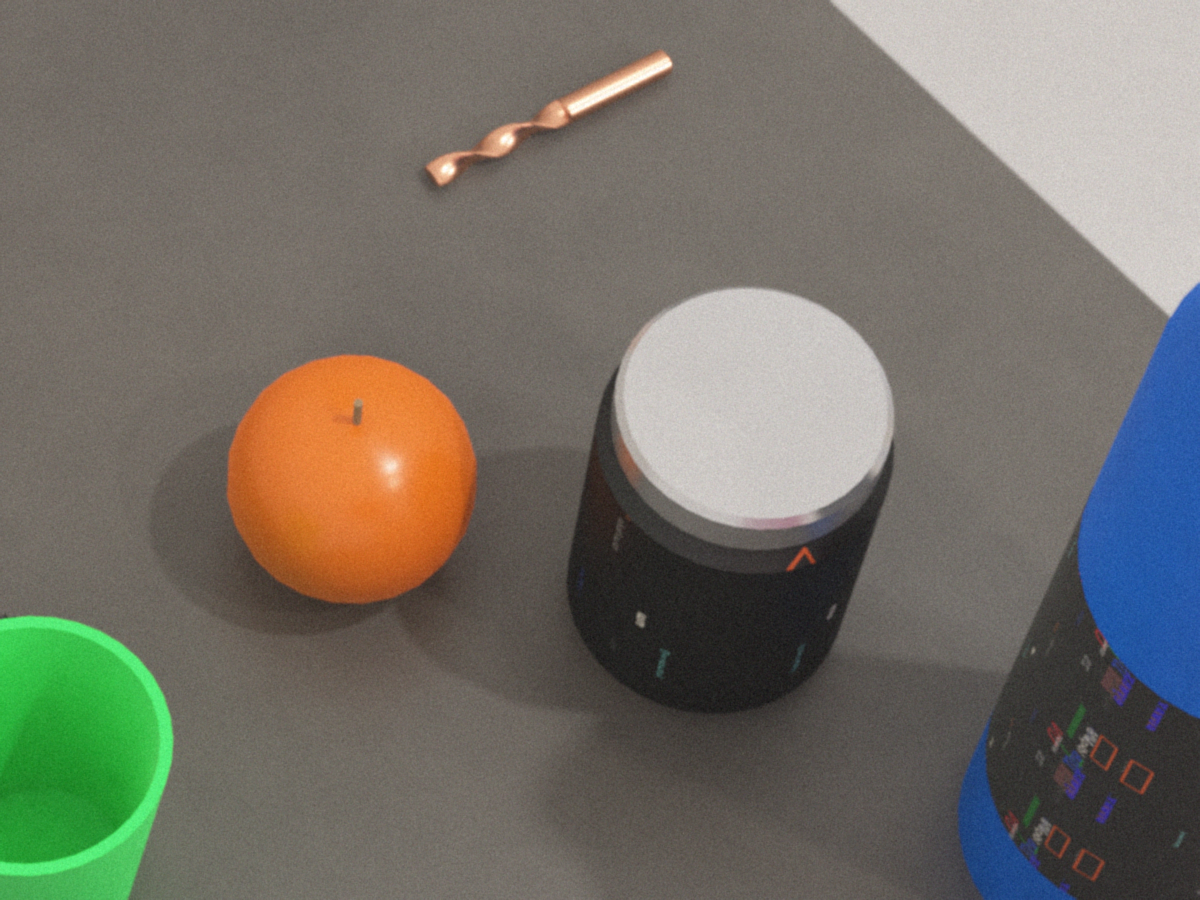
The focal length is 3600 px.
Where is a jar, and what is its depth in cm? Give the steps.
Position in the image: (729, 499)
Endpoints: (588, 461), (870, 538)
Span in pixels = sqrt((870 - 588)^2 + (538 - 461)^2) = 292 px
True span ≈ 7.6 cm
Depth = focal length * true span / span in pixels = 3600 * 7.6 / 292 = 93.7 cm
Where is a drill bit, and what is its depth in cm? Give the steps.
Position in the image: (555, 115)
Endpoints: (429, 177), (670, 59)
Span in pixels = sqrt((670 - 429)^2 + (177 - 59)^2) = 268 px
True span ≈ 8.6 cm
Depth = focal length * true span / span in pixels = 3600 * 8.6 / 268 = 115.5 cm
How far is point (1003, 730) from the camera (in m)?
0.938
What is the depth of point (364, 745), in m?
0.987
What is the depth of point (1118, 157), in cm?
189.4
